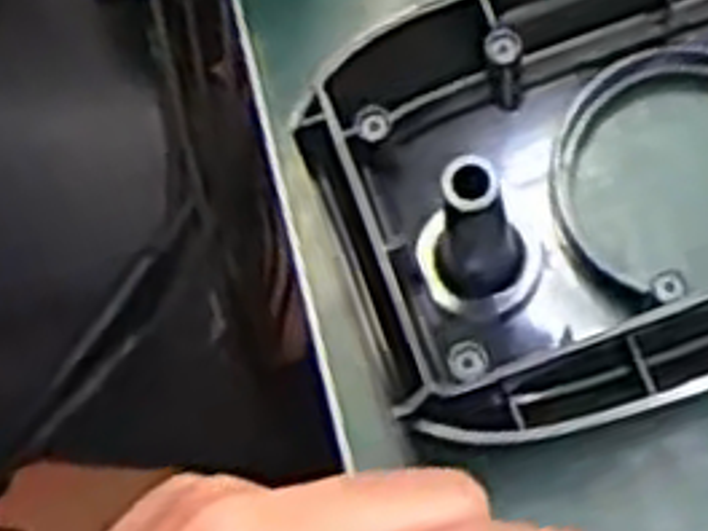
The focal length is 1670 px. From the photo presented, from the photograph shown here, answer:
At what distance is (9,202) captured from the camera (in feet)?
1.91

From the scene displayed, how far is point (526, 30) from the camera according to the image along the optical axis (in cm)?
37.9

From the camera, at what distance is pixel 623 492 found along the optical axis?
0.36 meters

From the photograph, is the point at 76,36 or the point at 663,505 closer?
the point at 663,505

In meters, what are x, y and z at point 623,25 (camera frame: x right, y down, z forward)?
(0.062, -0.055, 0.379)

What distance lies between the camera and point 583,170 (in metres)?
0.38

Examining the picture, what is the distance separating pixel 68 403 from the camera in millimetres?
558

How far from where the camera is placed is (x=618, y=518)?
14.29 inches

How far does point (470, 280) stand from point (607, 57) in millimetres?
62

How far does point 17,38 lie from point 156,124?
7.0cm

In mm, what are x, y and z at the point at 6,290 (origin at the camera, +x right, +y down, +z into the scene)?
(-118, 8, 573)

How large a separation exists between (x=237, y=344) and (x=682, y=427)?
0.23m

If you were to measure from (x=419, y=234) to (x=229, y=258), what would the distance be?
19.7 centimetres

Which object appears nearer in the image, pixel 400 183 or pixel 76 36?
pixel 400 183

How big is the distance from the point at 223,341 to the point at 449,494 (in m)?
0.24

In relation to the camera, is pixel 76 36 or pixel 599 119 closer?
pixel 599 119

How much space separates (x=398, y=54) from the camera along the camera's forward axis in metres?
0.36

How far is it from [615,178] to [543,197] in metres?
0.02

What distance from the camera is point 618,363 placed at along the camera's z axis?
1.179ft

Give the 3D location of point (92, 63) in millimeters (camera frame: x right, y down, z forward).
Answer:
(-96, -74, 613)

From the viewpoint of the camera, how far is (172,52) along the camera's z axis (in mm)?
586
